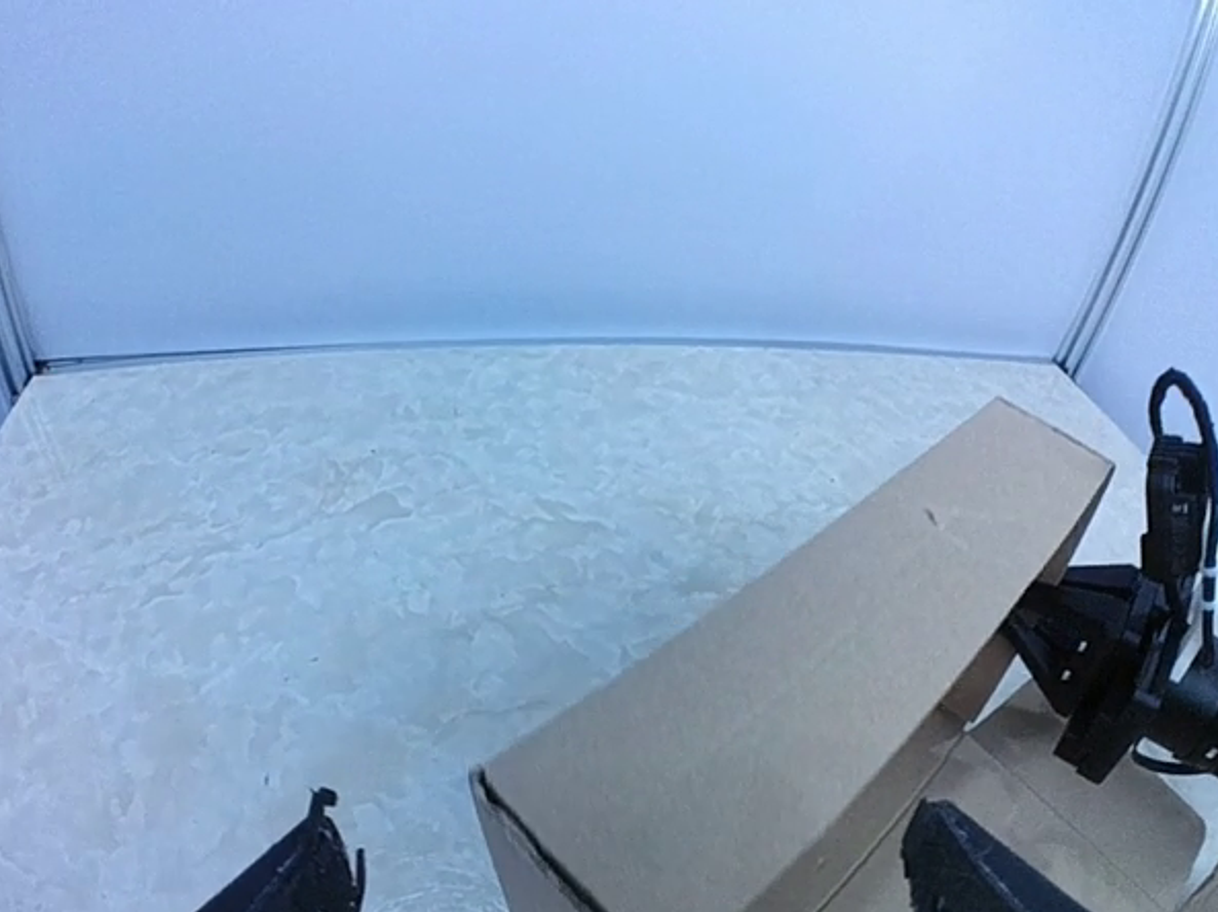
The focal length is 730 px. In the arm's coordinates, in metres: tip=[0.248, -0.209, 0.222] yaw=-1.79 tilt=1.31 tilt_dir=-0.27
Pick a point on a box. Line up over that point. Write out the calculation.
Box: at (705, 812)
Where the gripper would land: (599, 909)
Offset right in the picture ≈ 0.020 m
Offset up in the picture ≈ 0.020 m
Picture right, in the arm's axes = (cos(yaw), sin(yaw)) = (cos(-1.79), sin(-1.79)) = (-0.217, -0.976)
Picture up, in the arm's axes = (-sin(yaw), cos(yaw)) = (0.976, -0.217)
Move = offset right × picture right + offset up × picture up = 0.020 × (-0.217, -0.976) + 0.020 × (0.976, -0.217) = (0.015, -0.024) m
Target = tip + move = (0.248, -0.209) + (0.015, -0.024) = (0.263, -0.233) m
Distance to move = √(0.015² + (-0.024)²) = 0.028 m
Lined up already (within 0.02 m)? 0.028 ≥ 0.02, so no
